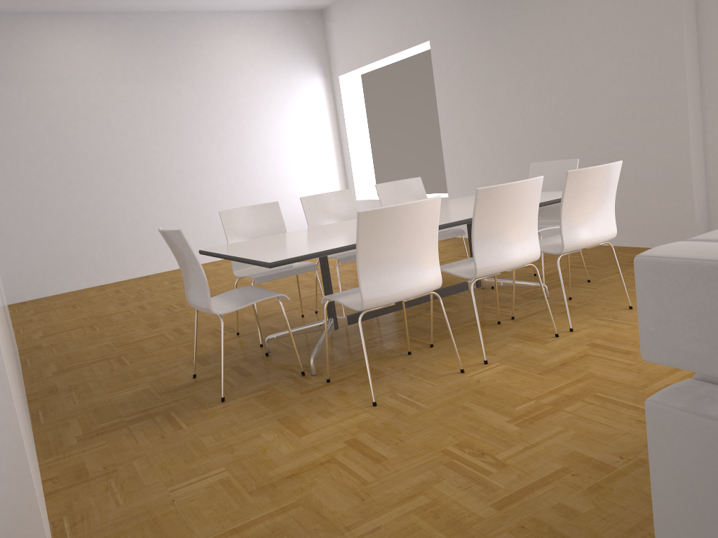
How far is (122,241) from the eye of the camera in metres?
8.37

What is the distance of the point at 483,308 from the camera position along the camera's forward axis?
14.4 ft

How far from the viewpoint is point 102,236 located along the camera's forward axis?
8.25 meters

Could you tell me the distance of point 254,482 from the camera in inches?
93.7

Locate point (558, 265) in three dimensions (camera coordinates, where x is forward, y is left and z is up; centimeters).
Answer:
(362, -116, -5)

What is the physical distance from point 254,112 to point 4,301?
5.73 meters

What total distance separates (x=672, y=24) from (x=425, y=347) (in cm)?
348

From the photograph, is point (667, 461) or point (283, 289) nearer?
point (667, 461)

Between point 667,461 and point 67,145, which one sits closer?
point 667,461

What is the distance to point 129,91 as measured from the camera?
27.3 feet

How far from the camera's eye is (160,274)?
8.42 metres

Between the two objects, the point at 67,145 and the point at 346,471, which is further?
the point at 67,145

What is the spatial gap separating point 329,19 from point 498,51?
3713mm

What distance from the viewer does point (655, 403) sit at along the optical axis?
57.5 inches

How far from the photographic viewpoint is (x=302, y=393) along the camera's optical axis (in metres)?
3.24

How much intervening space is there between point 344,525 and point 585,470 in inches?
33.1

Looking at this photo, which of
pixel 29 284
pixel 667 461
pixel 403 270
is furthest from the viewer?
pixel 29 284

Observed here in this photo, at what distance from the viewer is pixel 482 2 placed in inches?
265

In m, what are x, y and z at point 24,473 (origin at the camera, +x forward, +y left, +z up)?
(1.75, 0.94, -0.61)

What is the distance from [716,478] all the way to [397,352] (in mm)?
2389

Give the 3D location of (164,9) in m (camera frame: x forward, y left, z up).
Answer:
(8.37, 2.62, 3.32)

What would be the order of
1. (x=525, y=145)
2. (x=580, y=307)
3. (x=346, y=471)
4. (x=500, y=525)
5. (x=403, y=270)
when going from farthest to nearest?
(x=525, y=145)
(x=580, y=307)
(x=403, y=270)
(x=346, y=471)
(x=500, y=525)

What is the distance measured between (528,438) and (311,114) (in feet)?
26.1
